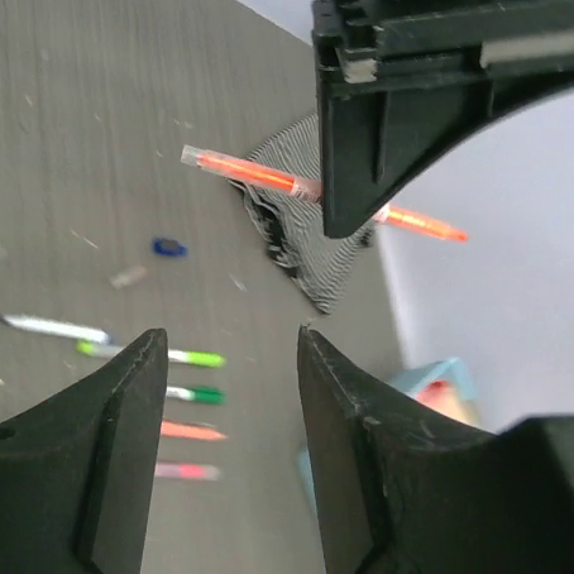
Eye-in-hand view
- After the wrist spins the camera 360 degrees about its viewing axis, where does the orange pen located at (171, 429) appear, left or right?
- left
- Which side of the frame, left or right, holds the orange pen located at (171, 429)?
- left
